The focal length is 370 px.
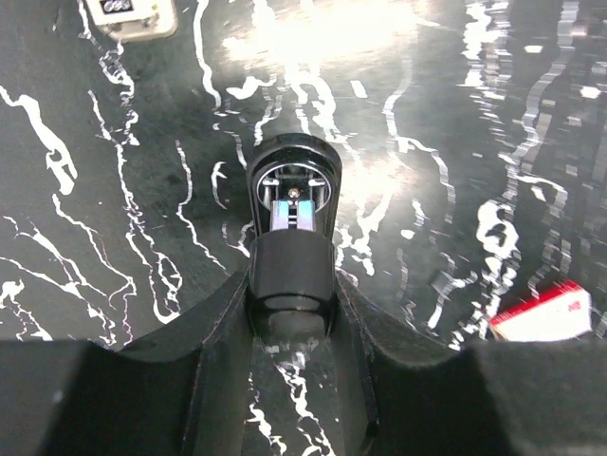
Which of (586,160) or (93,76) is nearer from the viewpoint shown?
(93,76)

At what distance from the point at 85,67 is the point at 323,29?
12.2 cm

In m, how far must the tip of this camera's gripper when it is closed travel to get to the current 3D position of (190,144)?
0.103

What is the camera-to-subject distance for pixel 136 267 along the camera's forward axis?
227 mm

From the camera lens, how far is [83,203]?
20.9 cm

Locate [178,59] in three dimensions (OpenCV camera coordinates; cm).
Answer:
(-6.0, -8.8, 18.9)

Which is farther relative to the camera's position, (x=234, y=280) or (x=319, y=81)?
(x=319, y=81)

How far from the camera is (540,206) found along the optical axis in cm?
24.6

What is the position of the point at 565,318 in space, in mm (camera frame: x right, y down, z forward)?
(197, 64, 268)

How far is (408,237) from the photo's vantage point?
0.795ft

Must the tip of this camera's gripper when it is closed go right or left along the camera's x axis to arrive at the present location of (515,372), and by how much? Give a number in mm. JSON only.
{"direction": "right", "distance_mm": 21}

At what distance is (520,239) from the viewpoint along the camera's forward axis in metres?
0.253

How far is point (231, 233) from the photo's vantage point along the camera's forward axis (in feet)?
0.742

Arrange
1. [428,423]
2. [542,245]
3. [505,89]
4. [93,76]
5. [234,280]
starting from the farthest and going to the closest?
[542,245] > [505,89] > [93,76] > [234,280] > [428,423]

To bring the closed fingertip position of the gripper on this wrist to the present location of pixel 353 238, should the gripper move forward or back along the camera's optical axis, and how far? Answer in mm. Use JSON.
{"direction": "forward", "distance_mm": 89}

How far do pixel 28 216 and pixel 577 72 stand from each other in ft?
1.074

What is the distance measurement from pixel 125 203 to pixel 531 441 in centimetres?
21.9

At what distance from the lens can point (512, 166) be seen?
23.3cm

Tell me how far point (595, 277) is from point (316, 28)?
26.8 centimetres

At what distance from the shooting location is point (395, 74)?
0.204 meters

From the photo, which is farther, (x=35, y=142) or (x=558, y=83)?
(x=558, y=83)

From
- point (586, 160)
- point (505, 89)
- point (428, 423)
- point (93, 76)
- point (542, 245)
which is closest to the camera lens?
point (428, 423)

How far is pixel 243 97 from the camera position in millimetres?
199

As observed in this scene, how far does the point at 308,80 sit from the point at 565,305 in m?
0.240

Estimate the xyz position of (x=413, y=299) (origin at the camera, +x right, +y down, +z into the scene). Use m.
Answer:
(0.082, 0.048, 0.261)

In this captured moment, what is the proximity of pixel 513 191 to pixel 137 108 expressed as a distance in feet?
0.763

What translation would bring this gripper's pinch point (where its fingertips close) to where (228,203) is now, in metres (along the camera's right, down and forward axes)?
(-0.038, -0.034, 0.070)
